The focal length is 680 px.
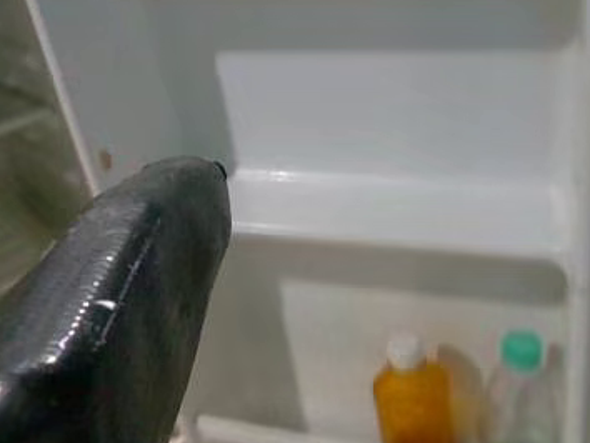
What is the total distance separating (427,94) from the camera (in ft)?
1.379

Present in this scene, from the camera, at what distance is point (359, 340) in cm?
55.9

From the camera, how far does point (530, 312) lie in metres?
0.459

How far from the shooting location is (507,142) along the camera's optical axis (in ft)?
1.360

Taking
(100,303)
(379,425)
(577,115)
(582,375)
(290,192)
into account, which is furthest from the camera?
(379,425)

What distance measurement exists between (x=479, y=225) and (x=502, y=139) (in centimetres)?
5.7

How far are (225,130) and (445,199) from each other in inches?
6.73

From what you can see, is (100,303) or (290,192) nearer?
(100,303)

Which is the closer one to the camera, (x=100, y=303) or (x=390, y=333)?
(x=100, y=303)

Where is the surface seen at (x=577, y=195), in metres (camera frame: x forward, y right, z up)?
(0.376, 0.164, 0.014)

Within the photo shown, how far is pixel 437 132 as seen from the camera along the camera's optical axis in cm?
43.2

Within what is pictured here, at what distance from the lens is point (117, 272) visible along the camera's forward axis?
0.068 m

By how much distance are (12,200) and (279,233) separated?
504mm

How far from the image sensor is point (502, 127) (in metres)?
0.411

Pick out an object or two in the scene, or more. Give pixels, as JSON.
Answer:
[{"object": "clear bottle", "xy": [515, 395]}]

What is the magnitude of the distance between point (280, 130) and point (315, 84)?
4.9cm

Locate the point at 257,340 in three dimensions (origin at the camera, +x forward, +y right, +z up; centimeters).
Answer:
(60.2, -3.1, -10.1)

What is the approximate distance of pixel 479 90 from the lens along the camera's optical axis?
40.4 centimetres
